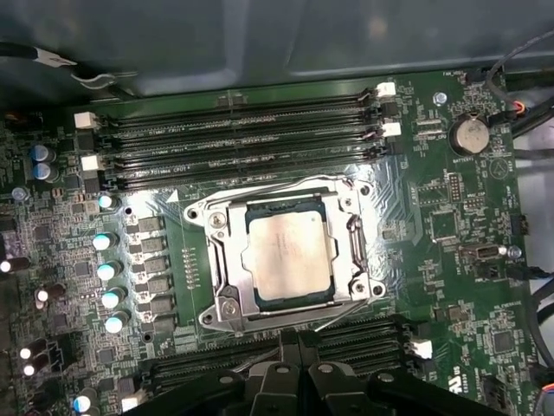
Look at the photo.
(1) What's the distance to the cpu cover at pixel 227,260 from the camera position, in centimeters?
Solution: roughly 17.7 cm
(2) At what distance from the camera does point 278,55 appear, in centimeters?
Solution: roughly 15.3 cm
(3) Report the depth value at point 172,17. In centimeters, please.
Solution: roughly 12.0 cm
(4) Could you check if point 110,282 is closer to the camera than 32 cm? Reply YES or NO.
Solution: YES
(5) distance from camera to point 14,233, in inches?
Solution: roughly 6.6 in
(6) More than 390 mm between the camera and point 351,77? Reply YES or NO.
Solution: NO
